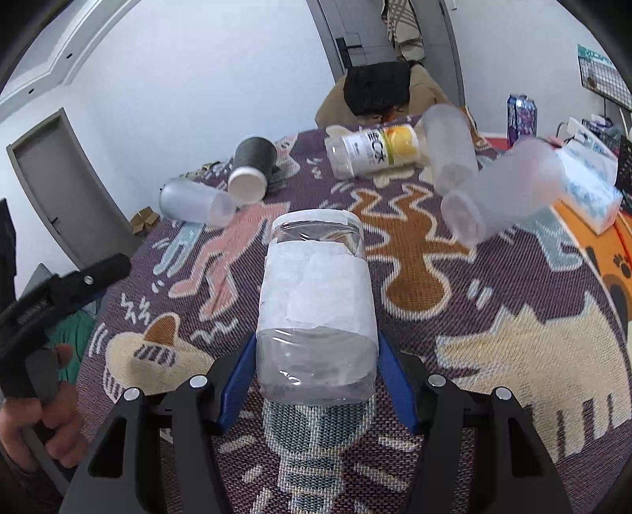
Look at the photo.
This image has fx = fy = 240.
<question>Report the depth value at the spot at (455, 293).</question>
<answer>17.1 cm</answer>
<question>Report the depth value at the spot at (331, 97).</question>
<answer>83.9 cm</answer>
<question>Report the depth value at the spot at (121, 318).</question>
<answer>27.0 cm</answer>
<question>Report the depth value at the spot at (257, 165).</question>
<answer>35.3 cm</answer>
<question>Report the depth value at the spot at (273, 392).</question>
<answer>9.9 cm</answer>
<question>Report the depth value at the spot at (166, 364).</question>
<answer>20.1 cm</answer>
